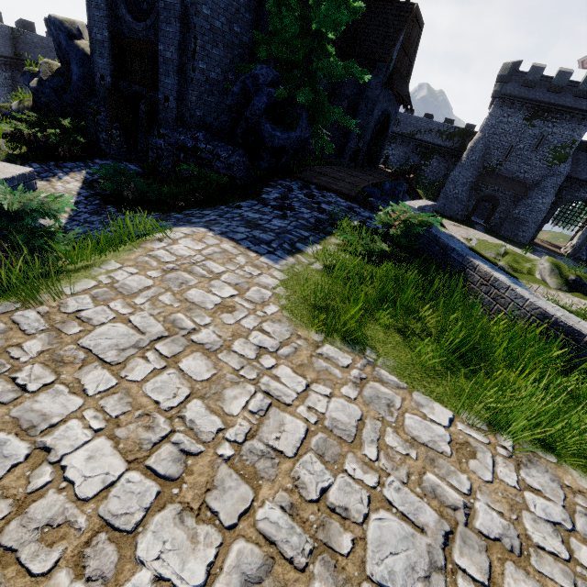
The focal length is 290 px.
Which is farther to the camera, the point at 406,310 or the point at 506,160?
the point at 506,160

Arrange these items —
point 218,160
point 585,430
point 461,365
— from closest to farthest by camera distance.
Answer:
1. point 585,430
2. point 461,365
3. point 218,160

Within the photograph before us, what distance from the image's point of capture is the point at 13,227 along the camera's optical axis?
360 cm

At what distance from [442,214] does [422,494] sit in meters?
44.1

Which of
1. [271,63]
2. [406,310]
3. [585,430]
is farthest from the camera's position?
[271,63]

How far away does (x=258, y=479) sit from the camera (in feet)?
6.57

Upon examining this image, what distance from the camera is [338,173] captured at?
15578 millimetres

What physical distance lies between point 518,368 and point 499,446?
1.35 meters

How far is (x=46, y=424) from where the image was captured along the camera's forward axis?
1981 millimetres

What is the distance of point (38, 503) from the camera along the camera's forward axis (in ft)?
5.34

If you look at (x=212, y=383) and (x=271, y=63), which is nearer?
(x=212, y=383)

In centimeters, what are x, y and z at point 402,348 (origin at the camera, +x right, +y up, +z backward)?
(137, -70, -370)

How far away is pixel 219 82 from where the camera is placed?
37.6 ft

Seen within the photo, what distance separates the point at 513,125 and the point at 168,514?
4703cm

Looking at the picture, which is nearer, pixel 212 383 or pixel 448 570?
pixel 448 570

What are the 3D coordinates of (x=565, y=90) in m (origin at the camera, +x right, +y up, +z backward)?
(28.87, 21.57, -31.16)

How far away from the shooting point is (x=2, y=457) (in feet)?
5.80

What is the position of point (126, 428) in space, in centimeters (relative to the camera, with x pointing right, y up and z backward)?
(-118, -95, -207)

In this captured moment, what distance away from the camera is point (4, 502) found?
160cm

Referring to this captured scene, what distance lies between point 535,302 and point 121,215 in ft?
32.0

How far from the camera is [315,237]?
646 centimetres

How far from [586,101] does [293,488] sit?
47.2 metres

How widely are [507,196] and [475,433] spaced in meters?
44.6
